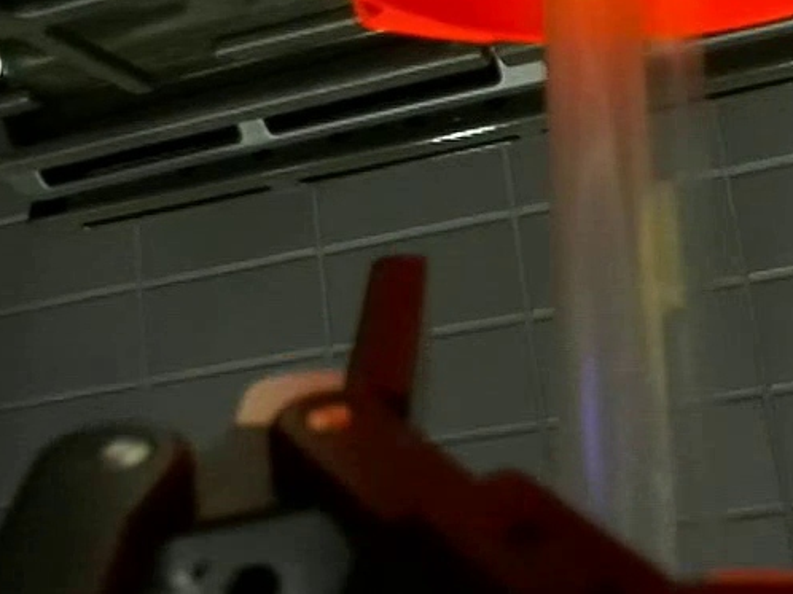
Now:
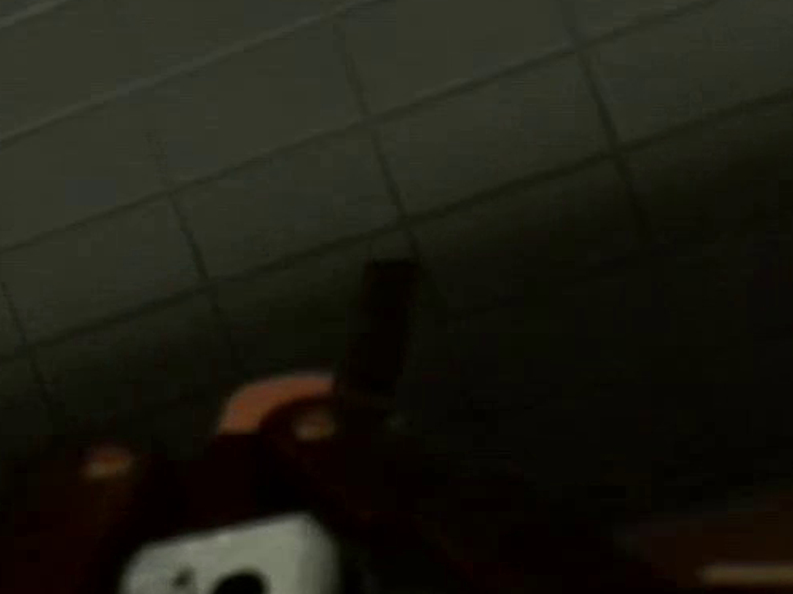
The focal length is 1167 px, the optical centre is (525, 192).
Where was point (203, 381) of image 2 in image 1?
out of view
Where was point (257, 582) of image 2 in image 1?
on the gripper
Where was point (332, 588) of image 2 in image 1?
on the gripper
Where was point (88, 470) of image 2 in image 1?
on the gripper
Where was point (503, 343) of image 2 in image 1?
out of view
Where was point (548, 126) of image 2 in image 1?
out of view
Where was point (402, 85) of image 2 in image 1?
out of view
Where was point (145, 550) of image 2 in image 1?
on the gripper
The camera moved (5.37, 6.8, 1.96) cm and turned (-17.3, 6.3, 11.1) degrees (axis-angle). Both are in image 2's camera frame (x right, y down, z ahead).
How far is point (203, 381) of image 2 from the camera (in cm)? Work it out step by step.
In image 1: out of view, so can't triangulate
Estimated depth: about 53.3 cm
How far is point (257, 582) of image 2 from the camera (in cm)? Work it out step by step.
In image 1: it moves with the camera, so can't triangulate
Estimated depth: about 11.2 cm
